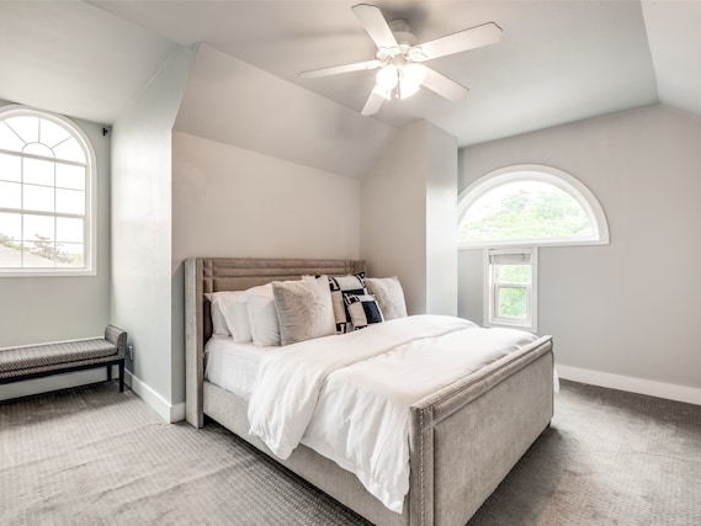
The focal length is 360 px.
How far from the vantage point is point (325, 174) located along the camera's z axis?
13.1 feet

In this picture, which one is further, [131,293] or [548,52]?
[131,293]

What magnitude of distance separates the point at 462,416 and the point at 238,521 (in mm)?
1176

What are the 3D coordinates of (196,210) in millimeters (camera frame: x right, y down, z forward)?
(-1253, -429, 2855)

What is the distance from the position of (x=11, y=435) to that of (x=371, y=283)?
9.74 ft

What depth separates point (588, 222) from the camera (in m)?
3.88

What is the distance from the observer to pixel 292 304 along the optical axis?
2.44m

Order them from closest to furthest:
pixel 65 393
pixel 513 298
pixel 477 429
pixel 477 429, pixel 65 393, pixel 513 298

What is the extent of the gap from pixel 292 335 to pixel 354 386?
88 centimetres

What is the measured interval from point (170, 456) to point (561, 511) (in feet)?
7.34

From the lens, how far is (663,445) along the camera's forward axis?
8.33ft

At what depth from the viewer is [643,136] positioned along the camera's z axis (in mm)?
3542

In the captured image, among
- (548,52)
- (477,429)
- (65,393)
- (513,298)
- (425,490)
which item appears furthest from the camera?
(513,298)

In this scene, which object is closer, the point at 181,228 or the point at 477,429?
the point at 477,429

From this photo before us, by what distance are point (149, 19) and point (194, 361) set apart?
2310 mm

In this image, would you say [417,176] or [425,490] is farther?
[417,176]

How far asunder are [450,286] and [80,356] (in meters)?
3.76

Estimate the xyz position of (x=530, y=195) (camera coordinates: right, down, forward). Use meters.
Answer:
(2.06, -0.78, 4.24)

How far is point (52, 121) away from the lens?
11.6 ft

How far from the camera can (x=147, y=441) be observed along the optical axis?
95.8 inches

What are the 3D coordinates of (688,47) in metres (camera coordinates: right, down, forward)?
(2.07, -1.33, 2.31)

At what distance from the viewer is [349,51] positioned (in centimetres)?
250

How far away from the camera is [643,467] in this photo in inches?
89.0
